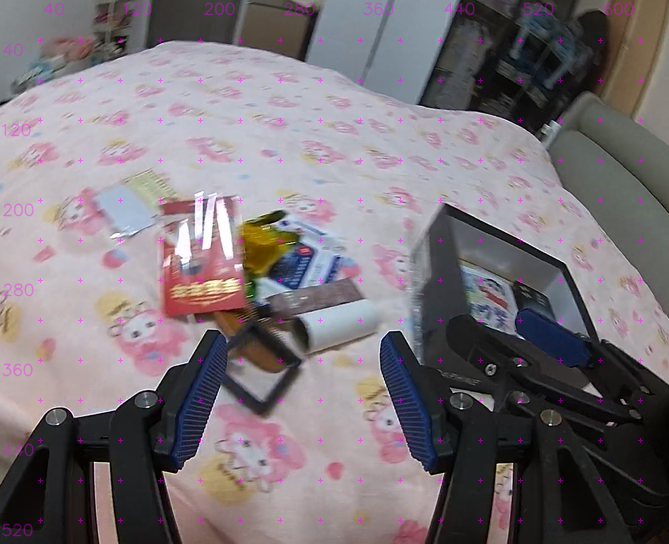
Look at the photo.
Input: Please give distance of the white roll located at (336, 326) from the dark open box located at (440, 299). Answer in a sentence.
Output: From the white roll located at (336, 326) to the dark open box located at (440, 299) it is 13.6 centimetres.
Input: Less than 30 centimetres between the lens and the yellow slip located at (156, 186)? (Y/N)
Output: N
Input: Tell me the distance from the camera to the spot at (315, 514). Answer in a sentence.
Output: Measured from the camera, the spot at (315, 514) is 22.4 centimetres away.
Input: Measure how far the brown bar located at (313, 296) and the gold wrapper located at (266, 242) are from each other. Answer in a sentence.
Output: Between the brown bar located at (313, 296) and the gold wrapper located at (266, 242), the distance is 8.1 centimetres.
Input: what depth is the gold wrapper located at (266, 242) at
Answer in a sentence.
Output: The gold wrapper located at (266, 242) is at a depth of 36.1 centimetres.
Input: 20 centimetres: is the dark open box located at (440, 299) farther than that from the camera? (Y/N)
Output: Y
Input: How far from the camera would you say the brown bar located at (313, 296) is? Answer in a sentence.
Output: The z-distance from the camera to the brown bar located at (313, 296) is 37.1 centimetres.
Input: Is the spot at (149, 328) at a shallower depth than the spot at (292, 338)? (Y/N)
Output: Y
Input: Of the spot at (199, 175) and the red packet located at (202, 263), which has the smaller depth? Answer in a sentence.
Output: Comparing how far the spot at (199, 175) and the red packet located at (202, 263) are from the camera, the nearer is the red packet located at (202, 263).
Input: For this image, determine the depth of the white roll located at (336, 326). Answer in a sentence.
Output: From where the picture was taken, the white roll located at (336, 326) is about 34.3 centimetres away.
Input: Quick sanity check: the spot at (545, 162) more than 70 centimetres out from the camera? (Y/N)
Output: Y
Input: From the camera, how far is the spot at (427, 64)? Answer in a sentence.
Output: The estimated depth of the spot at (427, 64) from the camera is 168.5 centimetres.
